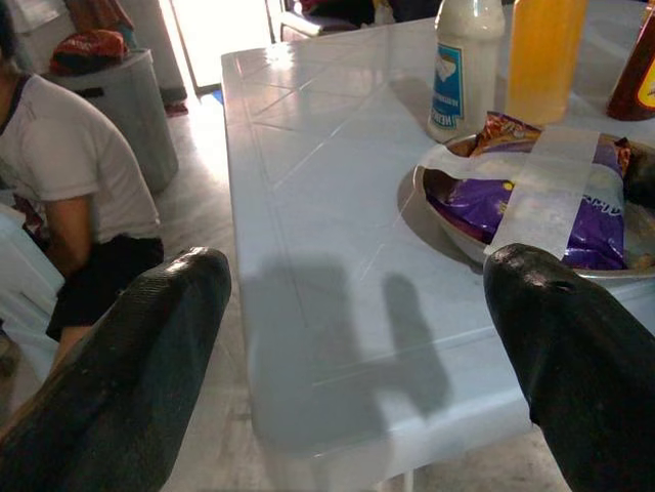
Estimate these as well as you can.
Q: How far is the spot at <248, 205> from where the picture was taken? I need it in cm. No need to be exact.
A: 32 cm
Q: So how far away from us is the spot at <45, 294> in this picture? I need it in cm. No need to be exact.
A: 71 cm
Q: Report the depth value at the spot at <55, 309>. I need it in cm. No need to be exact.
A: 75 cm
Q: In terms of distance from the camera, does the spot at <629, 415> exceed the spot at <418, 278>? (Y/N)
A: N
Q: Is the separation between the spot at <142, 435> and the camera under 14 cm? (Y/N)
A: Y
